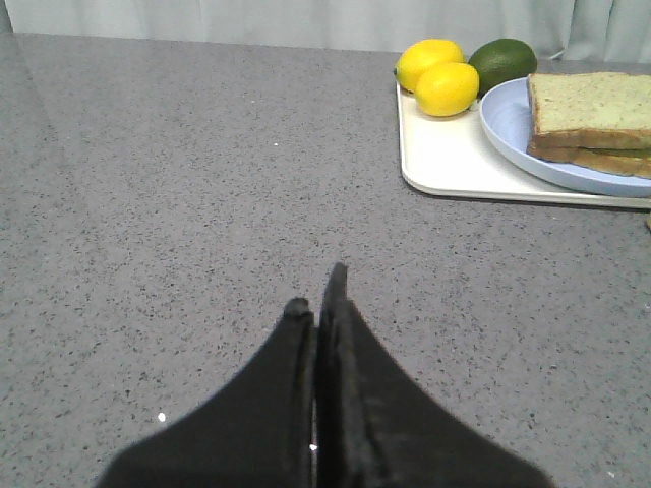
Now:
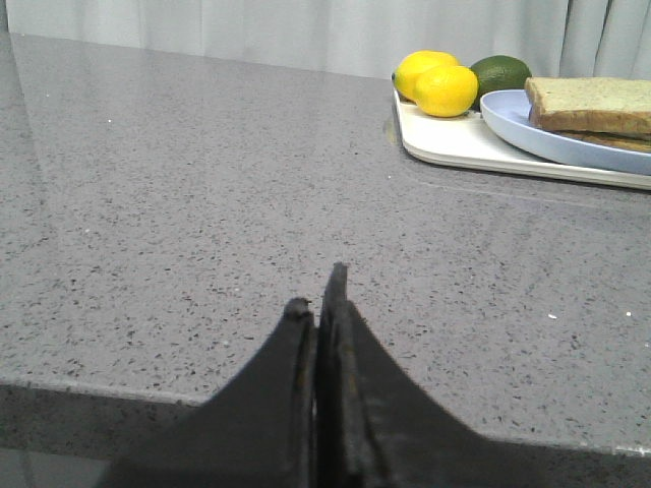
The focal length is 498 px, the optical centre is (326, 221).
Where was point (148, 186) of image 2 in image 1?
[173, 260]
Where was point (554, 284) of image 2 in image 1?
[525, 354]
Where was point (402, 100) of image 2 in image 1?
[404, 93]
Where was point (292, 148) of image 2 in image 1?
[298, 186]
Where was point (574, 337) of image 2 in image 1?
[532, 419]
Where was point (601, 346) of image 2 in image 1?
[554, 428]
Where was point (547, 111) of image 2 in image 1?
[542, 131]
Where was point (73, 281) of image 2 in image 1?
[128, 392]
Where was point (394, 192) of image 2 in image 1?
[391, 241]
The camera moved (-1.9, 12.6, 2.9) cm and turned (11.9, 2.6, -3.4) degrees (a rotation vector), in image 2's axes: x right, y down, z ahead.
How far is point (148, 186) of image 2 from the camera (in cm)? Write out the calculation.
Match in image 1: (173, 260)
Lens distortion: small
Without the rotation = (173, 260) rotated by (-11.9, -2.6, 3.4) degrees = (136, 358)
Parallax in y = 358 - 186 = 172 px
Pixels from centre = 358 - 221 = 137 px
Depth = (focal length · move down - pixels from centre · move ahead) / parallax = (498 · 12.6 - 137 · 2.9) / 172 = (6274.8 - 397.3) / 172 = 5877.5 / 172 = 34.2 cm
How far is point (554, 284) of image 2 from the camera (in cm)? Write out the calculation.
Match in image 1: (525, 354)
Lens distortion: small
Without the rotation = (525, 354) rotated by (-11.9, -2.6, 3.4) degrees = (503, 482)
Parallax in y = 482 - 284 = 198 px
Pixels from centre = 482 - 221 = 261 px
Depth = (focal length · move down - pixels from centre · move ahead) / parallax = (498 · 12.6 - 261 · 2.9) / 198 = (6274.8 - 756.9) / 198 = 5517.9 / 198 = 27.9 cm
